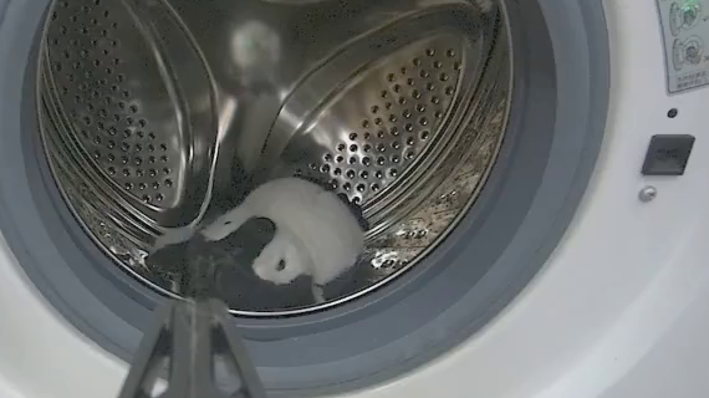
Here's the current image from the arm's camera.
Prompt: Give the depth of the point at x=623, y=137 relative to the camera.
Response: 37.0 cm

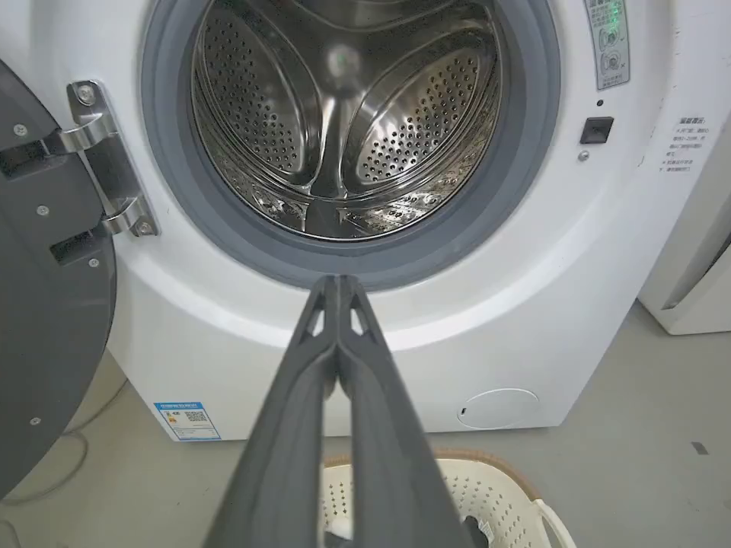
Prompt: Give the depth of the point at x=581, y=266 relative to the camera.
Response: 38.1 cm

